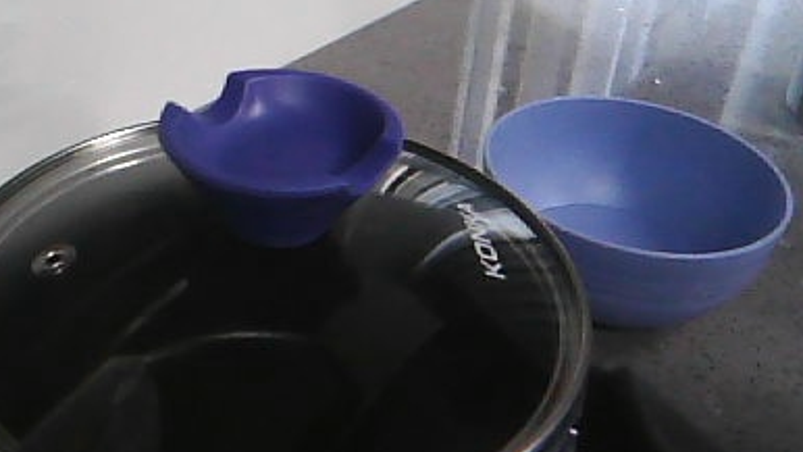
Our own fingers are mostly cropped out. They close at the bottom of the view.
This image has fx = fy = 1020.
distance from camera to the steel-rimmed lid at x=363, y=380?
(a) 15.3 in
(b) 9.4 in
(b) 9.4 in
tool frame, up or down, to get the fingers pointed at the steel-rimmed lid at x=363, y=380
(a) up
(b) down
(b) down
